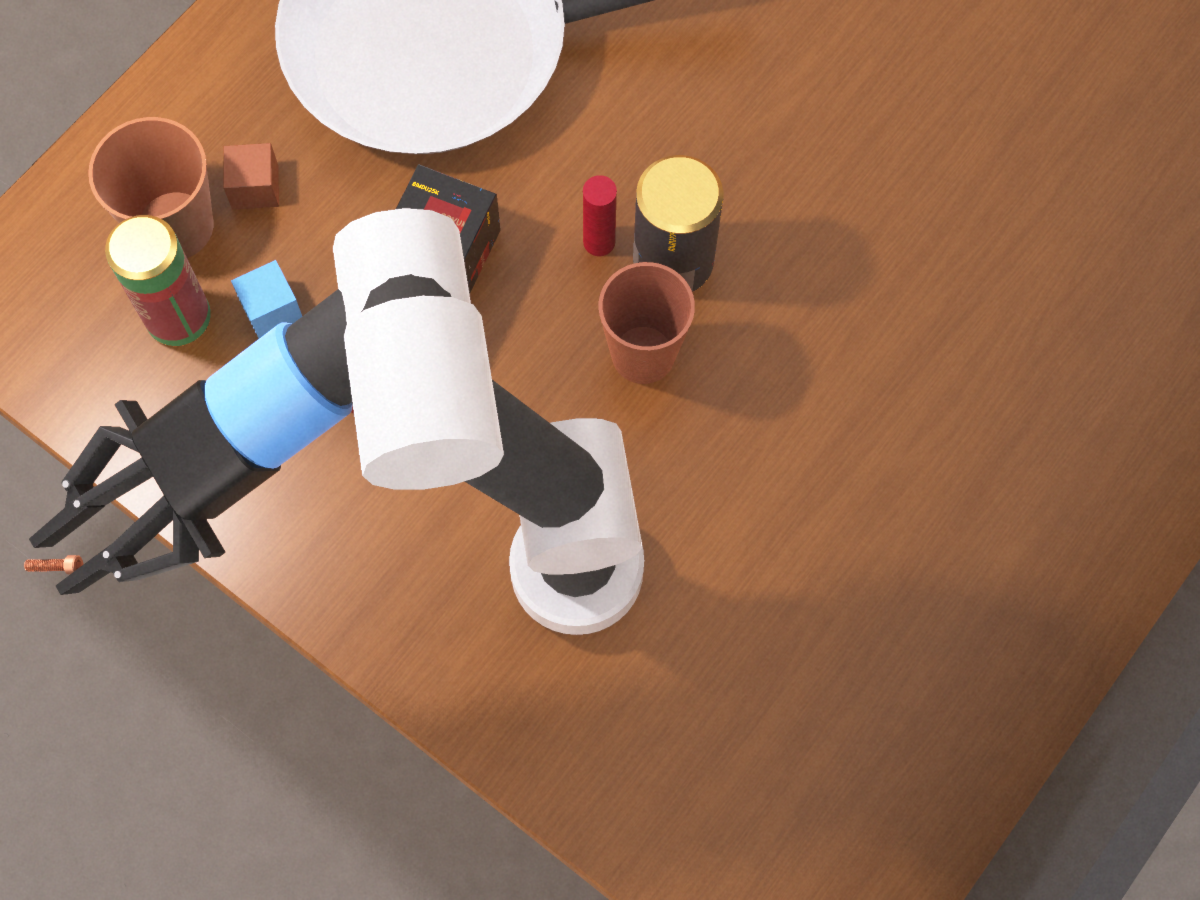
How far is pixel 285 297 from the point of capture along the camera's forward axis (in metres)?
1.424

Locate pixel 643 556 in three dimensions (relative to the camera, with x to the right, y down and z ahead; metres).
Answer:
(0.033, 0.080, 1.362)

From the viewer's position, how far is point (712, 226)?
1372 mm

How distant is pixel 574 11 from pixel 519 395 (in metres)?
0.333

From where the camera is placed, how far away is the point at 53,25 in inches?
89.70

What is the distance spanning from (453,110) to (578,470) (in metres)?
0.495

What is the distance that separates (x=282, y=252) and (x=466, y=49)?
0.785 ft

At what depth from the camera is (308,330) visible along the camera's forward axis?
108.6 cm

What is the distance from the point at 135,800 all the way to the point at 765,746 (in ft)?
2.907

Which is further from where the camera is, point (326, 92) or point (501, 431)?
point (326, 92)

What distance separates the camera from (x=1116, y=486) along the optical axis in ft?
4.645

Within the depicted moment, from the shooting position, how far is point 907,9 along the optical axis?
1.561 m

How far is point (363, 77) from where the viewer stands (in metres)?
1.531

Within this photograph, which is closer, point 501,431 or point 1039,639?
point 501,431

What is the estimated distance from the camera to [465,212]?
1.421 meters

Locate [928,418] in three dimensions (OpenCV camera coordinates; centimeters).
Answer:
(26.1, -2.5, 143.4)

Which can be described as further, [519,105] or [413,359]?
[519,105]
